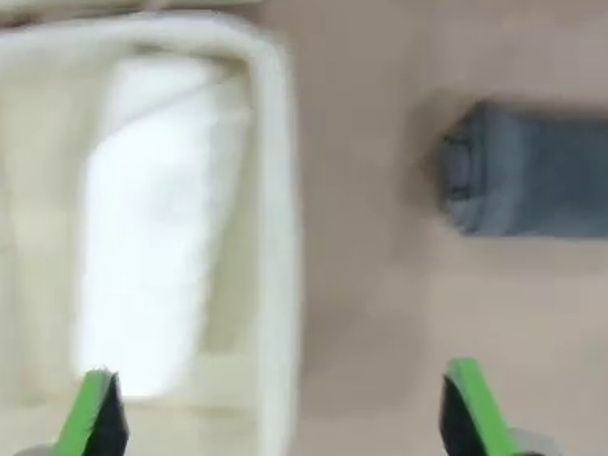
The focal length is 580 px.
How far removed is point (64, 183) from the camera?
0.379 metres

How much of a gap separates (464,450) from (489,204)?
223mm

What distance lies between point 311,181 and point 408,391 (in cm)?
17.8

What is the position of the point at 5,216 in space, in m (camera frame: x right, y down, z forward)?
(-0.214, -0.008, 0.377)

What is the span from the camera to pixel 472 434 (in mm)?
114

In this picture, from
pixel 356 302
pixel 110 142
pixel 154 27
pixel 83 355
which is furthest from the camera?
pixel 356 302

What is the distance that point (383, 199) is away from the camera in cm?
38.6

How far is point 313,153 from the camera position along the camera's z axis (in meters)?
0.377

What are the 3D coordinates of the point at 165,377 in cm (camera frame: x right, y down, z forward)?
(-8.5, 9.3, 34.4)

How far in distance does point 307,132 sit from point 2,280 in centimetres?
24.1

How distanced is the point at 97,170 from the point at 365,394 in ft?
0.836

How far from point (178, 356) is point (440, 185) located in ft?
0.669

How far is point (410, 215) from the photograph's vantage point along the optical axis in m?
0.389

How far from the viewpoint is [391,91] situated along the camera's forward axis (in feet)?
1.203

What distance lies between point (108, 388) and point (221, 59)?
0.233 meters

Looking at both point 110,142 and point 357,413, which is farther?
point 357,413

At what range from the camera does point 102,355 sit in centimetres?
34.1

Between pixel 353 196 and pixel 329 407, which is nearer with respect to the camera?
pixel 353 196

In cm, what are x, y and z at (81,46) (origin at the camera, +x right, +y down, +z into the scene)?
(-10.9, -8.9, 26.0)

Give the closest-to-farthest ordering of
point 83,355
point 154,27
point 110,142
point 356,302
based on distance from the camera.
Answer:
point 154,27
point 110,142
point 83,355
point 356,302

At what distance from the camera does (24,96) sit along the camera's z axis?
14.17 inches

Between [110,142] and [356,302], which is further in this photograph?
[356,302]

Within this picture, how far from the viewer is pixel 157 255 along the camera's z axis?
31.8 cm
